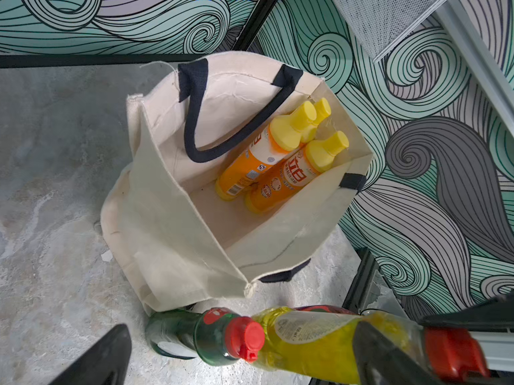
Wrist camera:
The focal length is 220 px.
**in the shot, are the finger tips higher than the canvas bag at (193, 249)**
No

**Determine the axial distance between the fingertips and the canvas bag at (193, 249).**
About 7.2 cm

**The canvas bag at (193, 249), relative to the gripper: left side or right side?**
Left

